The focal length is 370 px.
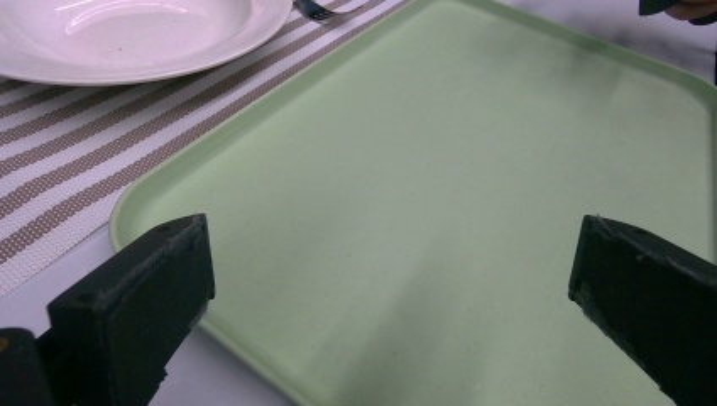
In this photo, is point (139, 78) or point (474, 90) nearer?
point (139, 78)

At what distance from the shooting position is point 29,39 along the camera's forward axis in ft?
0.739

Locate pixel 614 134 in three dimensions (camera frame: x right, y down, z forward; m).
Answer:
(0.185, -0.050, 0.263)

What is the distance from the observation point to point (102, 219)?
17.4 cm

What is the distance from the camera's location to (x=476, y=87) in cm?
27.9

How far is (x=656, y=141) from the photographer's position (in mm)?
264

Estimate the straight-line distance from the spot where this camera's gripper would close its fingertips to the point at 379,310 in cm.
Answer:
6.3

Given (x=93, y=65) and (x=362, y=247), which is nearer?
(x=362, y=247)

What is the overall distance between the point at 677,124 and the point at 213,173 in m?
0.336

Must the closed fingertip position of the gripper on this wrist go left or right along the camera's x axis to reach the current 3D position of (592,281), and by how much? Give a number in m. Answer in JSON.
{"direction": "right", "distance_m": 0.043}

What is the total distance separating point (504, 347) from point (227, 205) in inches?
5.75

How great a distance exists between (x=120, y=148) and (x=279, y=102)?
9.4 cm

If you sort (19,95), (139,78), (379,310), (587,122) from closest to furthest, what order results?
(379,310), (139,78), (19,95), (587,122)

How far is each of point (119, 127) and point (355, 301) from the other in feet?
0.560

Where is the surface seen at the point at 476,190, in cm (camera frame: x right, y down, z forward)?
(6.8, -0.8, 21.4)

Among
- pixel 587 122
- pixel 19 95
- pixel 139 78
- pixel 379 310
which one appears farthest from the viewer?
pixel 587 122

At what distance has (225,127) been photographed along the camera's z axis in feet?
0.673

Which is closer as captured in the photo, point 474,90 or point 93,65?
point 93,65

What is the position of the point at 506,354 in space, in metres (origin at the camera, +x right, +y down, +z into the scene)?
(0.063, 0.065, 0.156)

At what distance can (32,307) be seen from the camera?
0.480ft

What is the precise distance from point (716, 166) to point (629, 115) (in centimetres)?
6.3

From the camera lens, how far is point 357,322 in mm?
157

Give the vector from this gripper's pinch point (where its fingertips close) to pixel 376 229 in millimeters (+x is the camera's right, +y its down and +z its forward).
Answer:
(-1, 6, 74)

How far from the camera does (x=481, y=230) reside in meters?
0.196

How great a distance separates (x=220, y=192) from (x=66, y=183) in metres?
0.076

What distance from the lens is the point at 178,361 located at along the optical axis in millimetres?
140

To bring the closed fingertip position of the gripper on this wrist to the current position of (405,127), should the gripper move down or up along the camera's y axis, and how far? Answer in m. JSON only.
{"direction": "up", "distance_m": 0.057}
